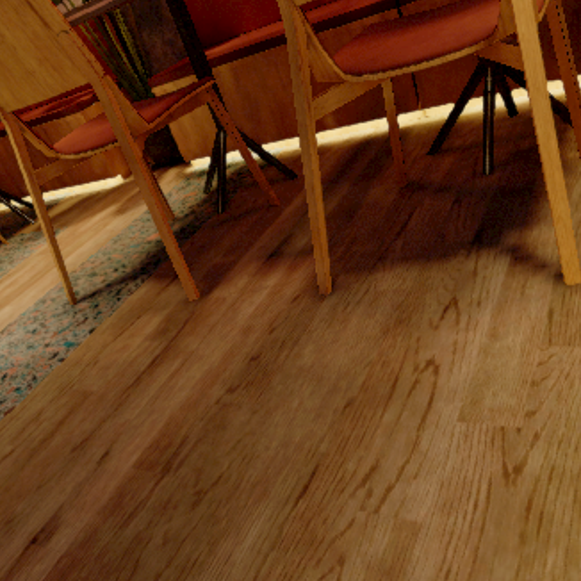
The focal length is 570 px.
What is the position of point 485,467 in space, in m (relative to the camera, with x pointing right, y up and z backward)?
(0.29, -0.27, -0.83)

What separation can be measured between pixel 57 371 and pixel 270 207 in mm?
928

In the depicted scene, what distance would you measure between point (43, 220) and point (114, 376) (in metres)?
0.68

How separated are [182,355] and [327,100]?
675 millimetres

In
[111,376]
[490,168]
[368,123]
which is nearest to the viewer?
[111,376]

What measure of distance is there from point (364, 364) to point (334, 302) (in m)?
0.27

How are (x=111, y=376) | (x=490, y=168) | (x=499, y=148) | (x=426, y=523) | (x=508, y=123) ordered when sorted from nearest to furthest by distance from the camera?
(x=426, y=523) < (x=111, y=376) < (x=490, y=168) < (x=499, y=148) < (x=508, y=123)

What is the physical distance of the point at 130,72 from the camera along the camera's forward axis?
309cm

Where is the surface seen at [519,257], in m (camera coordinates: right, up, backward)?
(0.50, 0.06, -1.27)

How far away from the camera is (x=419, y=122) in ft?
7.55

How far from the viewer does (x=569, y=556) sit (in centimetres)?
68

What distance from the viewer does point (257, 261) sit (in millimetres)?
1727

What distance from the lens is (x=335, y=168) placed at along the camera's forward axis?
86.0 inches

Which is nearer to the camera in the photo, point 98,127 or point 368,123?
point 98,127

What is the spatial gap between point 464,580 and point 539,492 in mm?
167

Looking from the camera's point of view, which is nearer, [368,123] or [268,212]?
[268,212]

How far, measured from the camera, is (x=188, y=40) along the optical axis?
2.09m

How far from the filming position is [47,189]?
3500 millimetres

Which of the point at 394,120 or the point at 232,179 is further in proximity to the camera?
the point at 232,179

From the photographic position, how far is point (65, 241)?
263cm

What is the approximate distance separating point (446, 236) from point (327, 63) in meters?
0.51

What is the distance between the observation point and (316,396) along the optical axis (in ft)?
3.60

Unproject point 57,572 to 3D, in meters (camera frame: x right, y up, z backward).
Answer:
(-0.40, -0.49, -0.92)
